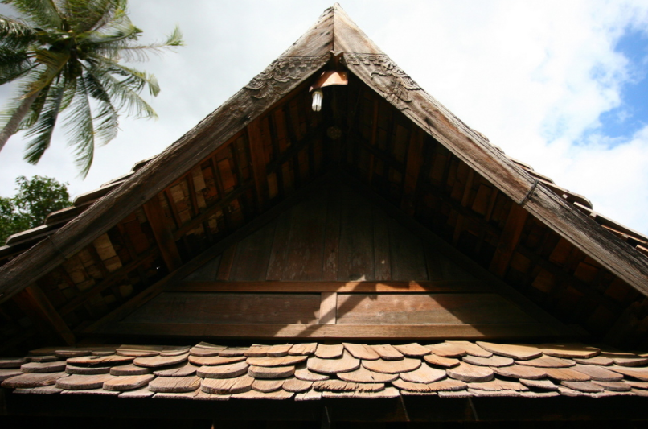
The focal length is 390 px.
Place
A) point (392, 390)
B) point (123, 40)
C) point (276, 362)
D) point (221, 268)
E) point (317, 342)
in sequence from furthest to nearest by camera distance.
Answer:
point (123, 40) > point (221, 268) > point (317, 342) > point (276, 362) > point (392, 390)

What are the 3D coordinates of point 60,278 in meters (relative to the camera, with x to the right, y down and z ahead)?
(-1.97, 0.48, 3.03)

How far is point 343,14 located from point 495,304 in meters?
2.90

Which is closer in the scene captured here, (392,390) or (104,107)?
(392,390)

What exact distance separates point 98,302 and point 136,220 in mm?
798

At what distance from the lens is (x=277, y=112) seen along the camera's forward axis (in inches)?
139

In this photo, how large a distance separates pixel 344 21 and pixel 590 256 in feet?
8.90

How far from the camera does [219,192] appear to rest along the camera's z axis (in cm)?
364

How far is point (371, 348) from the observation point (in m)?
2.73

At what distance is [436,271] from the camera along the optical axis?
11.6ft

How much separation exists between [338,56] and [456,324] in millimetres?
2402

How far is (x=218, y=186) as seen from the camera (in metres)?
3.59

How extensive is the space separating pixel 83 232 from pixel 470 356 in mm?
2705

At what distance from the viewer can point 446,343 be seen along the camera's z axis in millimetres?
2902

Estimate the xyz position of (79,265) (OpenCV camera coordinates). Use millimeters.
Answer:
(-1853, 382, 3056)

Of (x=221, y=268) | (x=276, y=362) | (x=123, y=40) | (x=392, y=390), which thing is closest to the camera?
(x=392, y=390)

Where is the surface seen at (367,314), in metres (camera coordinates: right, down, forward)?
(0.37, 0.83, 3.23)

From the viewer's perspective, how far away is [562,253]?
2.85 metres

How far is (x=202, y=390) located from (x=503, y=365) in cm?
175

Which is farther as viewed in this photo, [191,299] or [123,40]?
[123,40]

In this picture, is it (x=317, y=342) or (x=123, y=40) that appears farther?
(x=123, y=40)

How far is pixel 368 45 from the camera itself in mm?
3251

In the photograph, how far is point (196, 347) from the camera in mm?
2849
